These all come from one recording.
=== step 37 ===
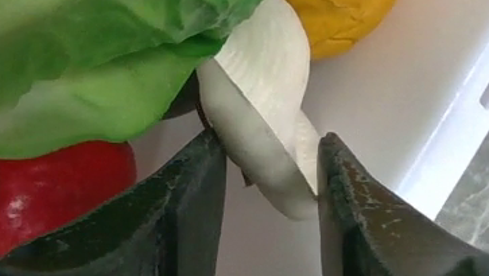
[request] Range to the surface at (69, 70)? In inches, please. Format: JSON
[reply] {"estimate_in": 3.9}
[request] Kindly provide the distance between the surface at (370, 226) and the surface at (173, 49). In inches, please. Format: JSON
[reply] {"estimate_in": 2.0}
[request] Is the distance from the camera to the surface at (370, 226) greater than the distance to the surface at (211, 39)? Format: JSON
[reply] {"estimate": false}
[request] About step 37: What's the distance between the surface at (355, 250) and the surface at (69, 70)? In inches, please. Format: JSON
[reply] {"estimate_in": 2.2}
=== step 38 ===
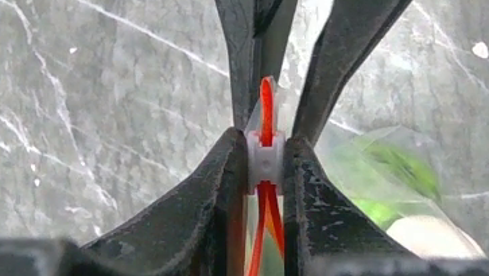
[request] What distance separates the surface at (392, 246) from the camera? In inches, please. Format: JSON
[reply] {"estimate_in": 3.1}
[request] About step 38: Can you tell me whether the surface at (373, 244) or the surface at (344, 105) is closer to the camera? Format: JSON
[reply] {"estimate": "surface at (373, 244)"}
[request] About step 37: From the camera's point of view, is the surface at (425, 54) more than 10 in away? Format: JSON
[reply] {"estimate": false}
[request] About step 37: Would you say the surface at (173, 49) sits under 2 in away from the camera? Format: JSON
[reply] {"estimate": false}
